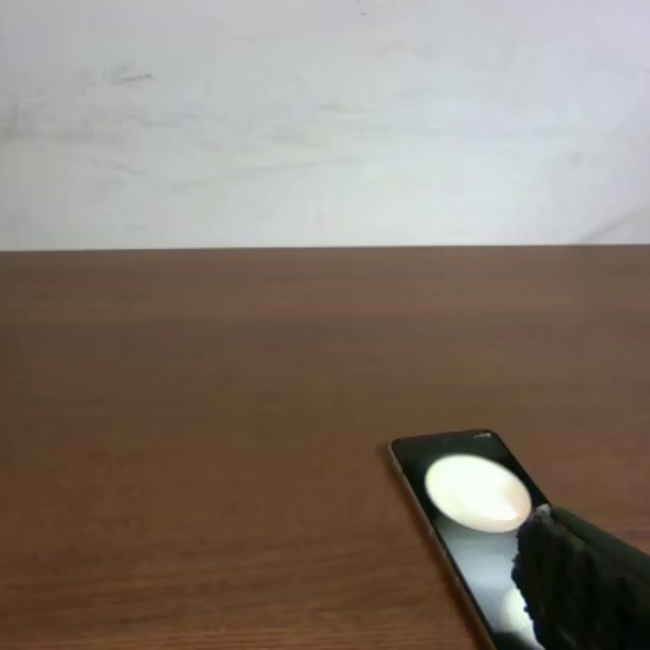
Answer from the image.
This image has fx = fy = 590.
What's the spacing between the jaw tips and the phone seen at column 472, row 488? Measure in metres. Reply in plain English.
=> About 0.27 m straight-line.
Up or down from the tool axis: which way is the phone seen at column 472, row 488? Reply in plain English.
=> Shift down.
